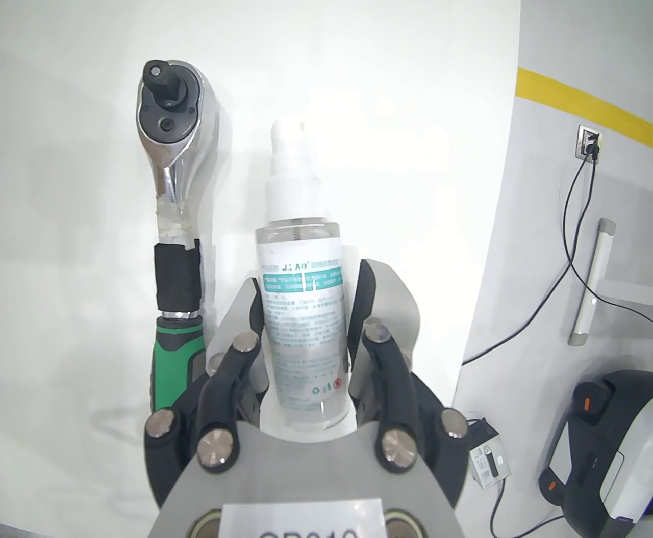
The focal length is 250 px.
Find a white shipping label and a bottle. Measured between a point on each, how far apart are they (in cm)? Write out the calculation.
White shipping label: pixel (338, 518), depth ≈ 4.5 cm
Bottle: pixel (300, 247), depth ≈ 9.4 cm
Offset across the image ≈ 5.5 cm
Depth offset = 9.4 − 4.5 = 4.9 cm
Distance = √(offset across the image² + depth offset²) = √(5.5² + 4.9²) = 7.4 cm
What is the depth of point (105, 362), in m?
0.139
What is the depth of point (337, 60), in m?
0.128
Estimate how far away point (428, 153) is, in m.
0.140
